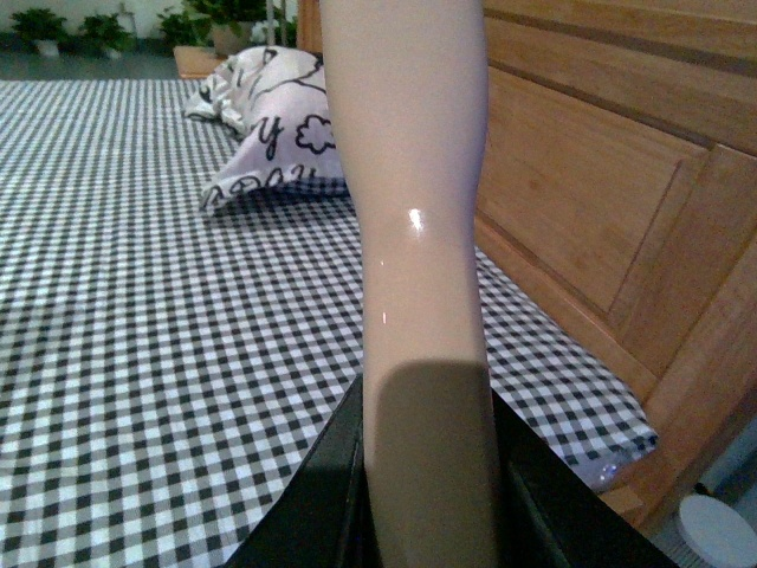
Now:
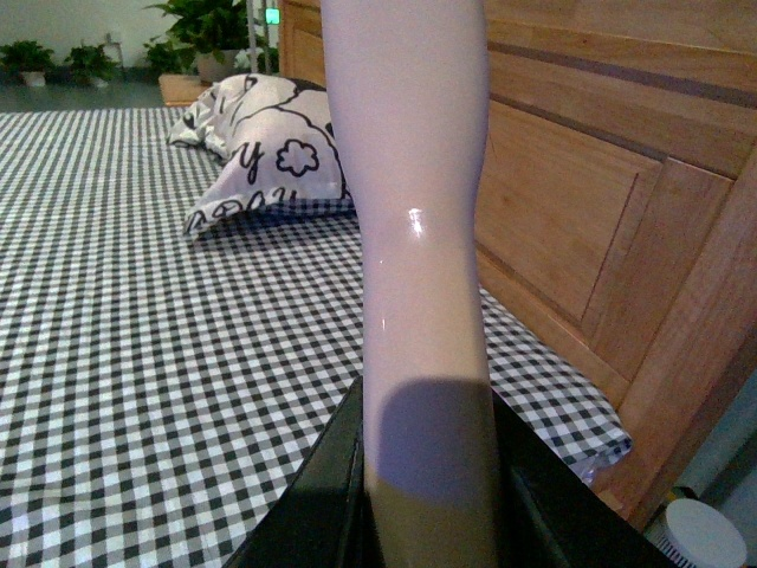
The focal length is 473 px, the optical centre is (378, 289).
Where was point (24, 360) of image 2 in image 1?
[40, 333]
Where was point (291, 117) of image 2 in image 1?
[312, 92]
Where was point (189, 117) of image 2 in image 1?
[206, 90]
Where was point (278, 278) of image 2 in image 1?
[295, 258]
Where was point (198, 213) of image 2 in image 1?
[214, 189]
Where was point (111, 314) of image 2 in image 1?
[127, 289]
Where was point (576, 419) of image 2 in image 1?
[601, 413]
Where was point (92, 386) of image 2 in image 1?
[108, 362]
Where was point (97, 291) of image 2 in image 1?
[112, 265]
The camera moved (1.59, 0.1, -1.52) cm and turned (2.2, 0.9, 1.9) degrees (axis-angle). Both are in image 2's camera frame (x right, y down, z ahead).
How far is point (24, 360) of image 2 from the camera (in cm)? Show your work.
Same point in image 1: (40, 333)
Lens distortion: small
With the camera's turn undone = (40, 333) rotated by (-2.2, -0.9, -1.9) degrees = (29, 364)
Disparity in x = 29 - 24 = 5 px, too small to triangulate
Estimated depth ~ 48.9 cm
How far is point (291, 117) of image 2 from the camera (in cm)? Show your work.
Same point in image 1: (312, 92)
Lens distortion: small
With the camera's turn undone = (312, 92) rotated by (-2.2, -0.9, -1.9) degrees = (299, 115)
Disparity in x = 299 - 291 = 8 px, too small to triangulate
Estimated depth ~ 77.1 cm
